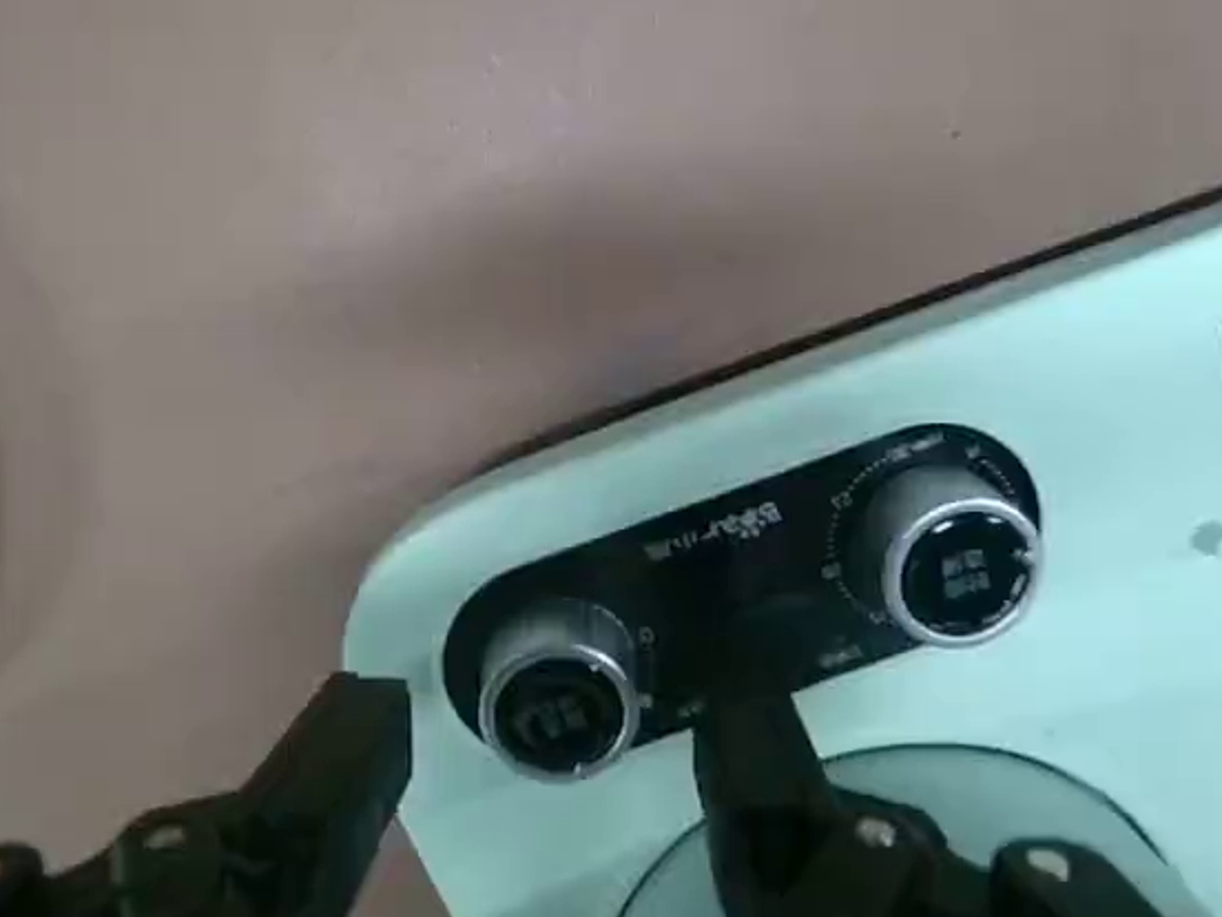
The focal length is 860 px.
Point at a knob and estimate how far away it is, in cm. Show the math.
Position in the image: (558, 705)
Endpoints: (558, 601), (558, 780)
Size in pixels = 780 − 601 = 179 px
Physical size ≈ 3.6 cm
Distance from the camera = focal length × physical size ÷ size in pixels = 860 × 3.6 ÷ 179 = 17.3 cm
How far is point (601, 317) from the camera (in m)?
0.226
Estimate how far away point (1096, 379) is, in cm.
17.9
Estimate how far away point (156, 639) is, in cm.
24.3
